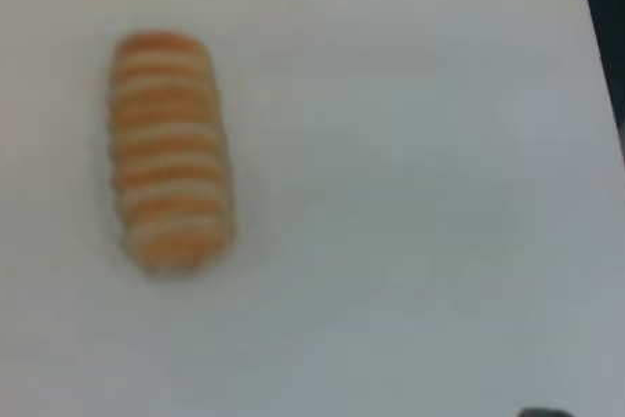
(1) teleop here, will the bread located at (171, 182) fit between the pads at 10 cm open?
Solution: yes
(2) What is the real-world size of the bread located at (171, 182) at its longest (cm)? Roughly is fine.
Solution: 14
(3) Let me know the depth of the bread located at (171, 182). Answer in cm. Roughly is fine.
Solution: 44
